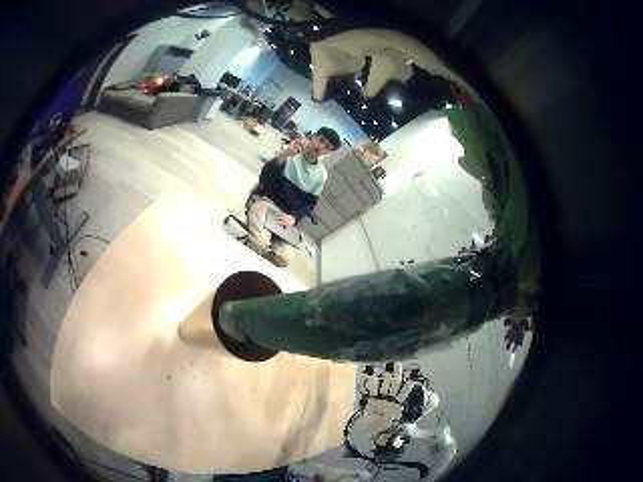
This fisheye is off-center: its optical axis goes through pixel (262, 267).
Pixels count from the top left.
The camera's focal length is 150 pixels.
- What depth does the camera see the surface at x=173, y=163 at?
1. 4.5 ft
2. 1.2 ft
3. 1.8 ft
4. 2.9 ft
- 1.
- Verify: the surface at x=386, y=189 has smaller depth from the camera than the surface at x=266, y=149.
1. No
2. Yes
- 2.
- How far off is the surface at x=352, y=262 from whoever took this picture?
1. 5.8 ft
2. 3.9 ft
- 1.
- Checking: how far is the surface at x=187, y=244 from my camera right now?
1. 0.8 ft
2. 1.4 ft
- 2.
